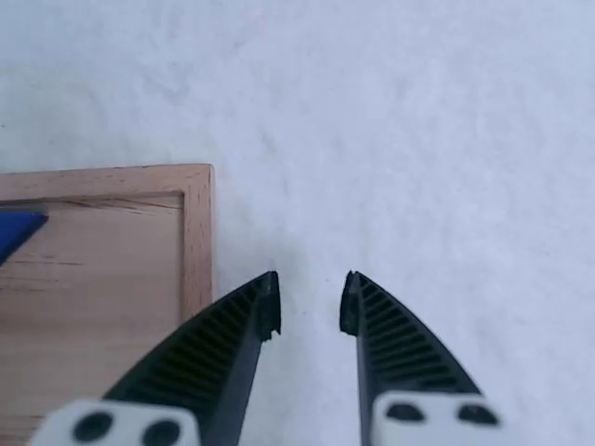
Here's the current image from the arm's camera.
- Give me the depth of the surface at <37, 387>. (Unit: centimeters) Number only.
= 15
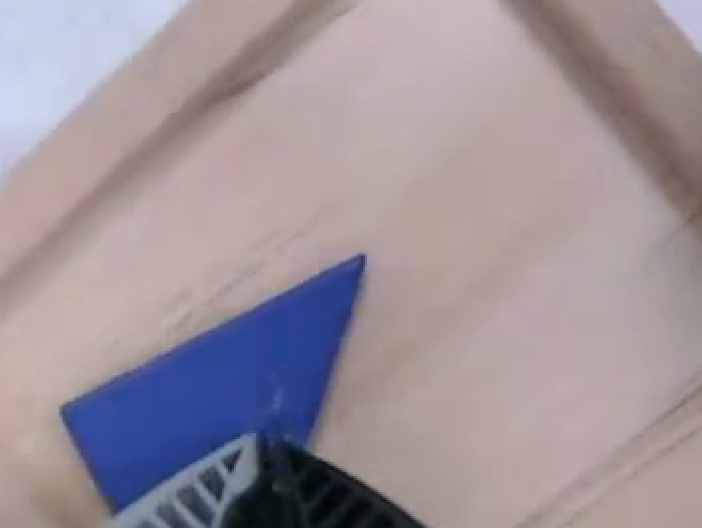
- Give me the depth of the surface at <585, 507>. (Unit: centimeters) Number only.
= 13
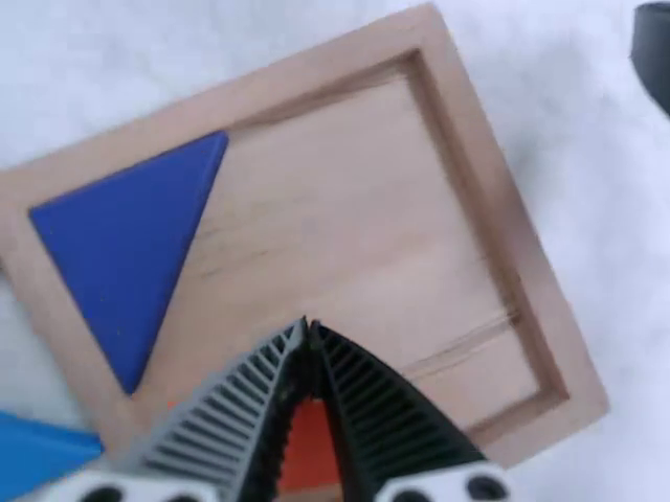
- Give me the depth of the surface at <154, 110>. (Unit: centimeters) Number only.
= 12
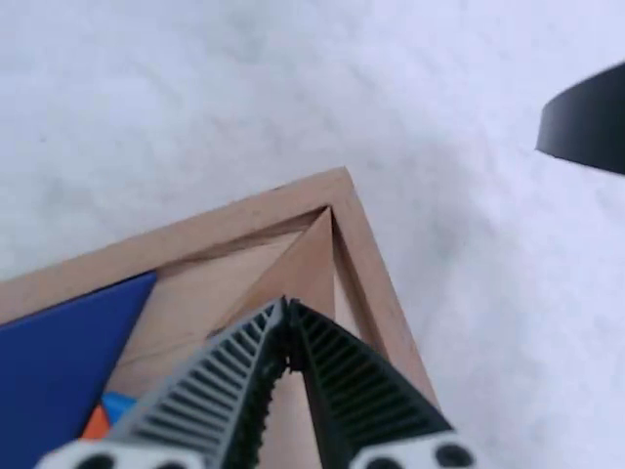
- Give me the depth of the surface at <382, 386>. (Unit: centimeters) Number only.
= 9
